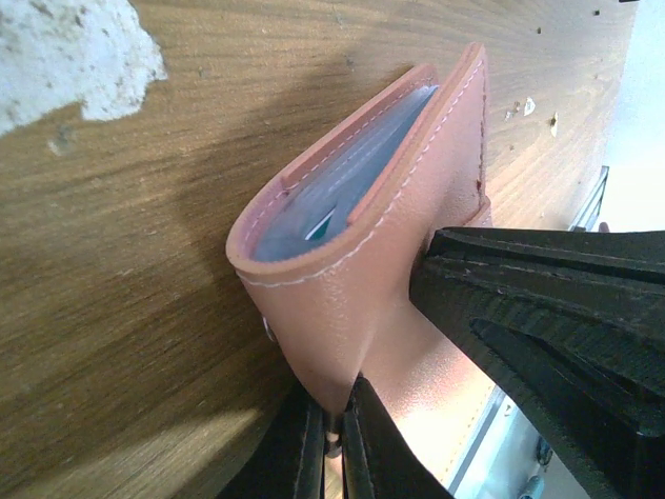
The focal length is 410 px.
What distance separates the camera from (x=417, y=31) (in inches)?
4.00

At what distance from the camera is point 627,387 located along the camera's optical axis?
91mm

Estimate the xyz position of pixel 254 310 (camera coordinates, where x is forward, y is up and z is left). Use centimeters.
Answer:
(7.8, -1.1, 1.5)

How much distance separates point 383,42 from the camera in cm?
9.1

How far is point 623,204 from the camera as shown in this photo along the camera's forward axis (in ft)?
1.917

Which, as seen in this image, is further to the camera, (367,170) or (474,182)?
(474,182)

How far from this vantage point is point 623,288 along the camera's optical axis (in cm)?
6.7

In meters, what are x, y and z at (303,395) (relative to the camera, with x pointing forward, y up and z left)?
(0.081, -0.029, 0.006)

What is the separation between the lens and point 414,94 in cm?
10.1

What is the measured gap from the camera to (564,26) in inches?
8.46

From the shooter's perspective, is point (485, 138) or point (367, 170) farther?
point (485, 138)

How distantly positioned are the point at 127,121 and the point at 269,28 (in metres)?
0.029

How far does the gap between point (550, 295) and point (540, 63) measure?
6.61 inches

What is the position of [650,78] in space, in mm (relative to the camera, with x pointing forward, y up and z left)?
(496, 206, -383)

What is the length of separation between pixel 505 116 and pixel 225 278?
0.480 ft

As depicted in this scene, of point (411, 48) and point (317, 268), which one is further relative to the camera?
point (411, 48)

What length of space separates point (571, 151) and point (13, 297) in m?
0.363

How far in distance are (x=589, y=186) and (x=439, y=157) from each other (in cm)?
48.1

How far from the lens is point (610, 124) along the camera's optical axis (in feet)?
1.632

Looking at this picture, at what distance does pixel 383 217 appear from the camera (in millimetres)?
66

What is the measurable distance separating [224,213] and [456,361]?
0.108 meters
